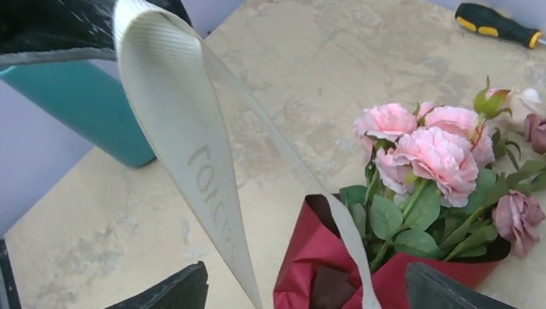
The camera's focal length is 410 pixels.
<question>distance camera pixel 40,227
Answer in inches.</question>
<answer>27.0</answer>
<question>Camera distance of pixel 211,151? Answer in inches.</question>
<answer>4.6</answer>
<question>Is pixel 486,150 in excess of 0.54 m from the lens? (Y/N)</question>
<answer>N</answer>
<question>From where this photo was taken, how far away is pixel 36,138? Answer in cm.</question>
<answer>69.7</answer>
